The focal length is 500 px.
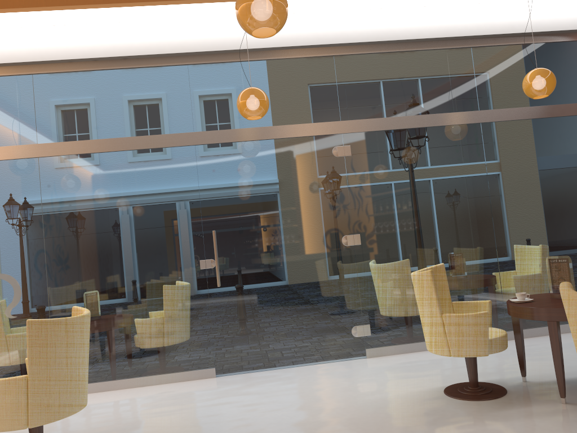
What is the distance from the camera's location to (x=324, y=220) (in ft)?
18.1

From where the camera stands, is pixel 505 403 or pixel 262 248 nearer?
pixel 505 403

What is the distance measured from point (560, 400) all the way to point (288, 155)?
3.40 m

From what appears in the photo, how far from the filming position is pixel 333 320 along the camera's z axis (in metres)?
5.46

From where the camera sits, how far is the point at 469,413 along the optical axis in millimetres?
3537

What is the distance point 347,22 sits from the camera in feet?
18.4

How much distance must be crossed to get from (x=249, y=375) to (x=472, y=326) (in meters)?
2.50

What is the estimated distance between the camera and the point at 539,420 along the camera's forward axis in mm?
3293

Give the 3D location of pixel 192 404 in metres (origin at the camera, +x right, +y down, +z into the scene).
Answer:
(-0.85, 1.66, 4.42)

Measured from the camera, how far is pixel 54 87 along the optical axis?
17.5 ft

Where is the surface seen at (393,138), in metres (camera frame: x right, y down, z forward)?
(1.19, -0.88, 5.67)

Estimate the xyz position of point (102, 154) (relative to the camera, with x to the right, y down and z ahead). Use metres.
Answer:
(-1.99, -0.67, 5.34)

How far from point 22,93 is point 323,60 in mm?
3264

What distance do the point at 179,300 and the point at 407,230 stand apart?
261cm

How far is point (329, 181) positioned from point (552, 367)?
9.16 ft

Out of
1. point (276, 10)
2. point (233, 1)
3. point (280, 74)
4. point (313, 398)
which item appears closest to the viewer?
point (276, 10)

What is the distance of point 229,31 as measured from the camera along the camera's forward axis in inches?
216

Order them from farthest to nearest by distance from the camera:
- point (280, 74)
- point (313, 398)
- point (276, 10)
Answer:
point (280, 74) > point (313, 398) > point (276, 10)

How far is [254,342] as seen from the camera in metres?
5.36

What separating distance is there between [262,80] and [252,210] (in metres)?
1.45

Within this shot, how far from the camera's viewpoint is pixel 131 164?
5.36 metres

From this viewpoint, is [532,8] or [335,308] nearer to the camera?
[335,308]
